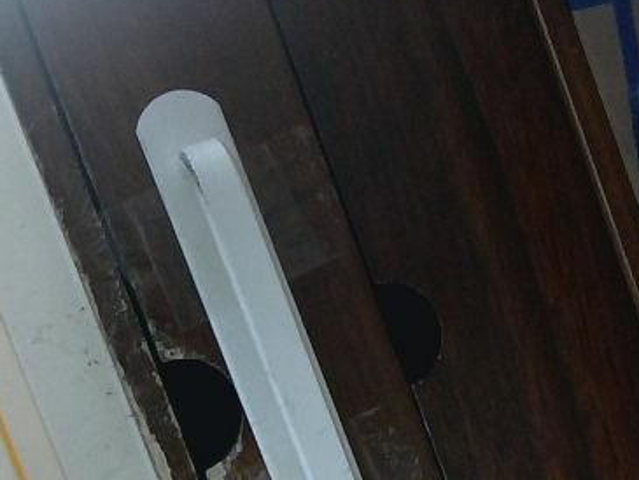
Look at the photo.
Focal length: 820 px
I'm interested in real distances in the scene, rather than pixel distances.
How far is it from the point at (258, 18) over to the point at (527, 459)?
Answer: about 18.8cm
Range to the point at (527, 459)?
Answer: about 30.0cm
Let me know the depth of the point at (258, 18).
Answer: about 29.3cm
From where this photo was taken, how far away is the point at (587, 305)?
Answer: about 31.1cm
Estimate how far from the lens the point at (212, 35) is.
Answer: about 28.9cm
Quick one: depth of the point at (536, 430)?
Answer: about 30.2cm
What's the camera's distance to the point at (287, 107)?
Answer: about 29.3cm
Give me the depth of the point at (429, 379).
Answer: about 29.6cm
